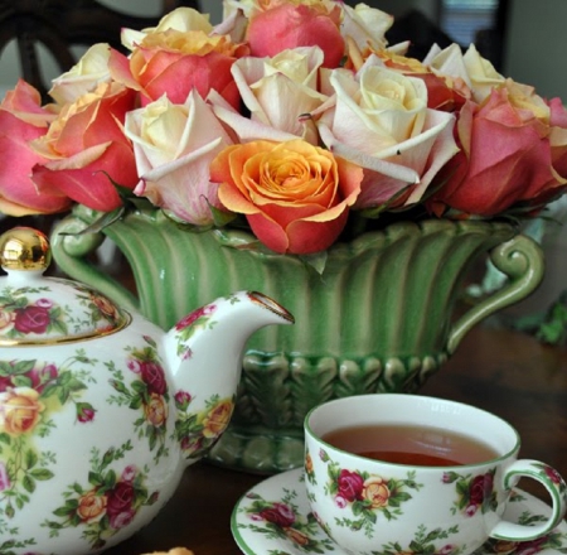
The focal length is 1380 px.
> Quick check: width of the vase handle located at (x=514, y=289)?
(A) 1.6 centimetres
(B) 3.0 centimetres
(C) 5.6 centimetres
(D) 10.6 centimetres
B
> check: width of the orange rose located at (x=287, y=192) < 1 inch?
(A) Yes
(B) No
B
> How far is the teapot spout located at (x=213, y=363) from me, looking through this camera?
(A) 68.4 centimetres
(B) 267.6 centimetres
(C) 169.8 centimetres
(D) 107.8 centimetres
A
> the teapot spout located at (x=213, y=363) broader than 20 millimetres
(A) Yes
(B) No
A
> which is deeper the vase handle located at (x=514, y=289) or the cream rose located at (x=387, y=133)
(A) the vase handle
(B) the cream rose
A
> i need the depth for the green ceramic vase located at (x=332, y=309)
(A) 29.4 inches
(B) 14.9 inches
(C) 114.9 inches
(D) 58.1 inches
A
